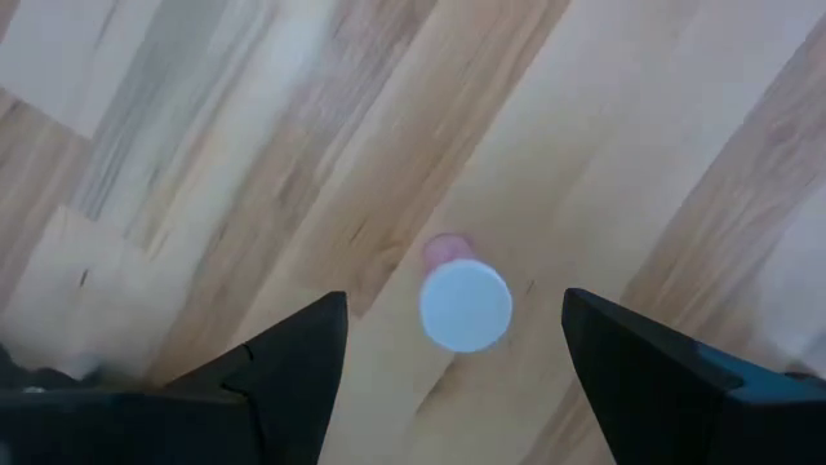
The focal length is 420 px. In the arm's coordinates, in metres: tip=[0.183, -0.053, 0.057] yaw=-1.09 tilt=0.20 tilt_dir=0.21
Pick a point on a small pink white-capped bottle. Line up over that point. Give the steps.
Small pink white-capped bottle: pixel (463, 301)
Spot straight below the gripper: (450, 298)
Gap right in the image ~ 0.004 m
Gap up in the image ~ -0.001 m
Image right, in the arm's axes = (cos(yaw), sin(yaw)) = (cos(-1.09), sin(-1.09)) = (0.462, -0.887)
Image up, in the arm's axes = (-sin(yaw), cos(yaw)) = (0.887, 0.462)
Move = gap right * image right + gap up * image up = 0.004 * (0.462, -0.887) + (-0.001) * (0.887, 0.462) = (0.001, -0.004) m
Goal = tip + move = (0.183, -0.053) + (0.001, -0.004) = (0.184, -0.057) m
Distance to move = sqrt(0.001**2 + (-0.004)**2) = 0.004 m
Lined up before moving (within 0.02 m)? 0.004 < 0.02, so yes
